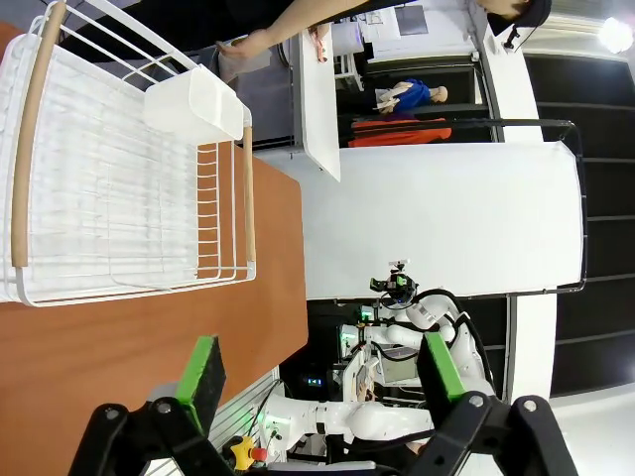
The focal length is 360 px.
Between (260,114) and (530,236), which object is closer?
(530,236)

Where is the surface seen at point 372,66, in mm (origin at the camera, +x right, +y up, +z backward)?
(763, 2424, -4503)

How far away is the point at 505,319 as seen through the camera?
11.542ft

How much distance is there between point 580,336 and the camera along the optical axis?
10.404 ft

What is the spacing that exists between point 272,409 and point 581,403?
3939 mm

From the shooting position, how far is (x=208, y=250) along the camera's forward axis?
27.54 inches

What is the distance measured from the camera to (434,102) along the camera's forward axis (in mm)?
3801

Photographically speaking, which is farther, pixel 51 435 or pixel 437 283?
pixel 437 283

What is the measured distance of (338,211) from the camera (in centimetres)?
187.7

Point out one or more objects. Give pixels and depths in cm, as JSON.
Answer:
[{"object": "rack", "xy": [110, 169], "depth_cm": 45.2}]

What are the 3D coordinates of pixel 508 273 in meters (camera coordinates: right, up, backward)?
(0.996, -0.155, -1.690)

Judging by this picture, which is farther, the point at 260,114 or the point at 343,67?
the point at 343,67

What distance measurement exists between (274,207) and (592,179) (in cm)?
397.3

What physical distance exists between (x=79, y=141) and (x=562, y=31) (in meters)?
5.018

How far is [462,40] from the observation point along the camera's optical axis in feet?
13.606

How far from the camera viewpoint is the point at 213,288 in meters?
0.710

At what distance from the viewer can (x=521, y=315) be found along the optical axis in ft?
10.946

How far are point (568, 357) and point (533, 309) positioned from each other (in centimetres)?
78.6
